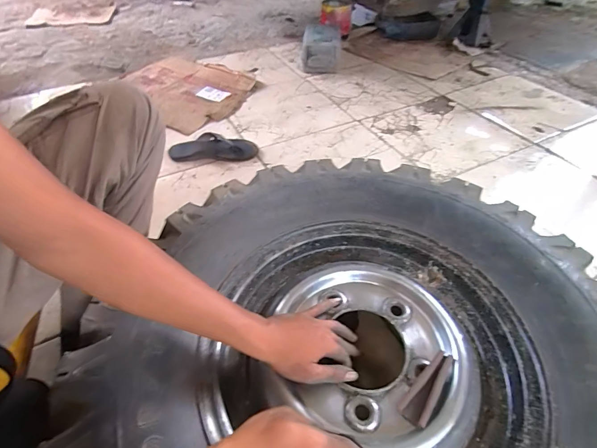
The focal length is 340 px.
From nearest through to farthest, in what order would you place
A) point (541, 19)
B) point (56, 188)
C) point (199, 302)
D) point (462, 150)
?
point (56, 188) → point (199, 302) → point (462, 150) → point (541, 19)

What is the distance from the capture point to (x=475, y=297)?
0.519 metres

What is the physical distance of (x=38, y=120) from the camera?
40.5cm

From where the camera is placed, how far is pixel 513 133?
1.051 meters

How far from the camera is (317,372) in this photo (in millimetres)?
422

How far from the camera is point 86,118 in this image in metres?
0.421

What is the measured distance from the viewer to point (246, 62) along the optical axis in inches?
58.03

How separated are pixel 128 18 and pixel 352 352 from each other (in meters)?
1.999

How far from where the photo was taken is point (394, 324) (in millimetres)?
496

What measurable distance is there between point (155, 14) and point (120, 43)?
40.7cm

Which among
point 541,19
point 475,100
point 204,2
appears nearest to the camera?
point 475,100

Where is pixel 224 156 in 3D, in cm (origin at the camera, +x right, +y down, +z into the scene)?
(-21.9, -19.8, 100.2)

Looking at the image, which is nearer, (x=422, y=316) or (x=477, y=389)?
(x=477, y=389)

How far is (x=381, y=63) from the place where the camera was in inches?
56.74

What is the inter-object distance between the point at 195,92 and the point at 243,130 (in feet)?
1.024

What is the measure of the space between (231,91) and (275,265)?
3.007ft

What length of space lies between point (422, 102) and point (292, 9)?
1082 mm

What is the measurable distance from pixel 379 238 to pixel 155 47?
146.4cm

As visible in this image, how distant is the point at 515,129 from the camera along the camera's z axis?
1.061 meters

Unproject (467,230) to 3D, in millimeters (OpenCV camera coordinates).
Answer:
(275, 10, 553)

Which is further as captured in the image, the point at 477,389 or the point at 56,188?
the point at 477,389

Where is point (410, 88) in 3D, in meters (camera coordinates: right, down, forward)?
(0.424, -0.514, 1.288)

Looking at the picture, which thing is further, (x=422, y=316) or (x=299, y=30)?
(x=299, y=30)
